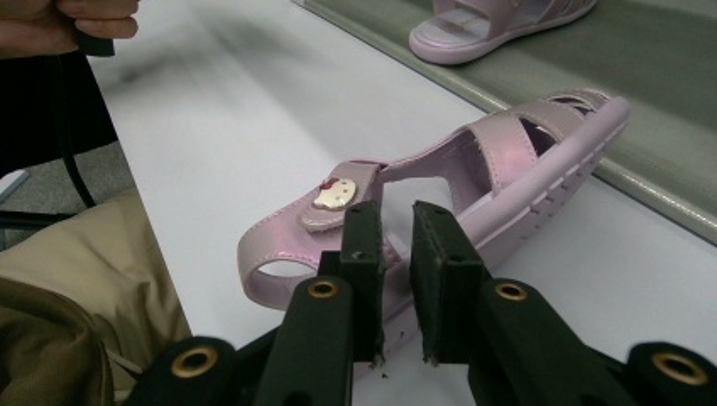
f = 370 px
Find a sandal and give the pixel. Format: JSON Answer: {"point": [509, 170]}
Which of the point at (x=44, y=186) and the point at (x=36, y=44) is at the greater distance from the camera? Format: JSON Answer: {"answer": "point at (x=44, y=186)"}
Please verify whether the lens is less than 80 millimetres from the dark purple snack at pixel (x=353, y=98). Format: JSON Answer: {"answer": null}
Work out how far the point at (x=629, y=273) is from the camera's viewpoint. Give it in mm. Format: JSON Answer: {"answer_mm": 160}
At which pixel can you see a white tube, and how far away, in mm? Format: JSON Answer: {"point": null, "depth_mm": null}
